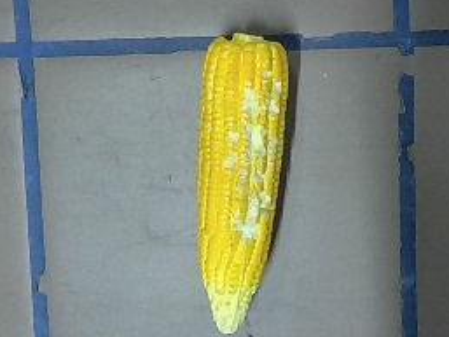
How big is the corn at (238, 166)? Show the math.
Physical span: about 18.2 cm
Opposite edges: (227, 332), (248, 35)
Apparent span = sqrt((248 - 227)^2 + (332 - 35)^2) = 298 px
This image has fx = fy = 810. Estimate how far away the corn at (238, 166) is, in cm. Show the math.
Distance from the camera = focal length * physical span / apparent span = 810 * 18.2 / 298 = 49.5 cm
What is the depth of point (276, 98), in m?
0.47
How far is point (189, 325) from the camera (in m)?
0.53
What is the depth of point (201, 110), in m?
0.48
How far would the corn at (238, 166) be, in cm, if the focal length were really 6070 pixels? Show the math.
Distance from the camera = focal length * physical span / apparent span = 6070 * 18.2 / 298 = 370.7 cm
